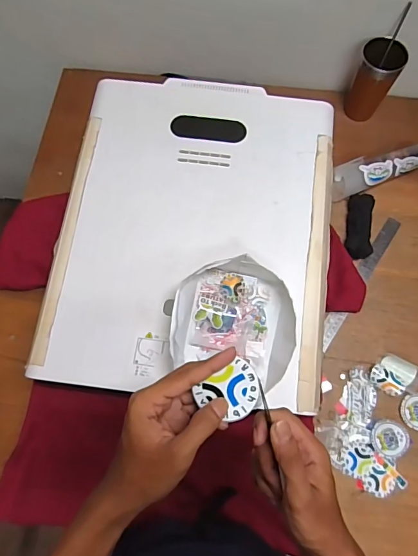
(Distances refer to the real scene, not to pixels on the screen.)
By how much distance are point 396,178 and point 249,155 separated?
36.2 centimetres

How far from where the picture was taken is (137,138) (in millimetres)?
661

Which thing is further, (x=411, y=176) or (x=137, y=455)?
(x=411, y=176)

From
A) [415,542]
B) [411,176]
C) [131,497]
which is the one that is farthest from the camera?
[411,176]

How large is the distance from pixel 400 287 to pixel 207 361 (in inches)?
21.20

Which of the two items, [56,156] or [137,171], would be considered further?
[56,156]

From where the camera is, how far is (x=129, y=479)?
0.33 metres

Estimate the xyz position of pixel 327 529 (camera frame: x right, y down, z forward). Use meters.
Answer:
(0.102, 0.217, 0.349)

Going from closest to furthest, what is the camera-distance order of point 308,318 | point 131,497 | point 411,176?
point 131,497 → point 308,318 → point 411,176

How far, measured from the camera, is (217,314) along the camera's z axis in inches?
21.75

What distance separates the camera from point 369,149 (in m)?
0.88

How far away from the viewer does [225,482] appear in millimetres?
644

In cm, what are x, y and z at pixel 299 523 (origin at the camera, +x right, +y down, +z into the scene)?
(7.7, 20.8, 34.3)

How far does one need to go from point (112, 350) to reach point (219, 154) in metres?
0.35

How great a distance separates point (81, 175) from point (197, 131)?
201 millimetres

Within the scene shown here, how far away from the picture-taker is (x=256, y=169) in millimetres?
636

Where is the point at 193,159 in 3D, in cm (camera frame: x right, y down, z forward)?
(-2.4, -19.0, 65.0)

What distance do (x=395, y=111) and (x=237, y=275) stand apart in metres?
0.58

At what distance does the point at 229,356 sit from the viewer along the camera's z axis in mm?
363

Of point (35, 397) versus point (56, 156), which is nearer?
point (35, 397)

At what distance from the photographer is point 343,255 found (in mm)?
743

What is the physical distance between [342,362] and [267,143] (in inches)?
15.62

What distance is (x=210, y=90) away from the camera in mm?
692
